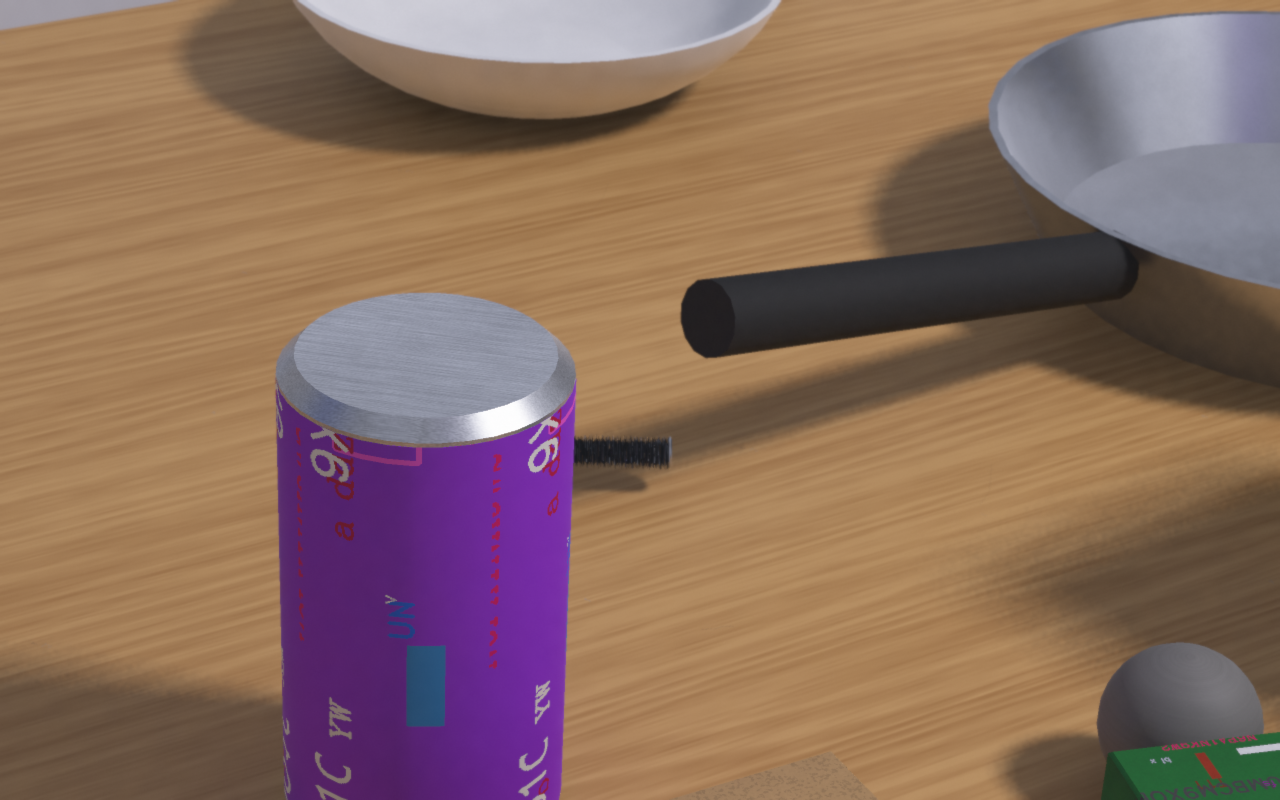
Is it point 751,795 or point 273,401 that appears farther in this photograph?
point 273,401

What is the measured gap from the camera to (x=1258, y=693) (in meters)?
0.736

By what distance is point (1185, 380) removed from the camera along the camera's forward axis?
885 mm

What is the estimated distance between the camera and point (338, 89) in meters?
1.057

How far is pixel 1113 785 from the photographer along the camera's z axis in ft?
2.109

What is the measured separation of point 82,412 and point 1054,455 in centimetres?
28.8

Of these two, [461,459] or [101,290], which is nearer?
[461,459]

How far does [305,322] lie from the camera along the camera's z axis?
0.893 meters

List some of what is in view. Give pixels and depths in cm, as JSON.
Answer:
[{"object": "ball", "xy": [1176, 700], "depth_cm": 66.9}]

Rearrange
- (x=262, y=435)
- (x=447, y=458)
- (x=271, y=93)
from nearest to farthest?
(x=447, y=458) < (x=262, y=435) < (x=271, y=93)

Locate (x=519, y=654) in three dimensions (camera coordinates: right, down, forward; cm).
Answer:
(-2.7, 5.7, 63.2)

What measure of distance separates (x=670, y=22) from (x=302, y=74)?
0.146 meters

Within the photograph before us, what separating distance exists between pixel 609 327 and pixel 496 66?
12.8 cm

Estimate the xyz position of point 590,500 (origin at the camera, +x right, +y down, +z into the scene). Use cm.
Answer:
(-1.4, 2.9, 80.6)

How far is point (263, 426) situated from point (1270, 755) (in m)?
0.326

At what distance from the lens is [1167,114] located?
1032 millimetres

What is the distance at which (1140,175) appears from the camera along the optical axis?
39.78 inches

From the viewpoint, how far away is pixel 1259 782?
0.636 metres
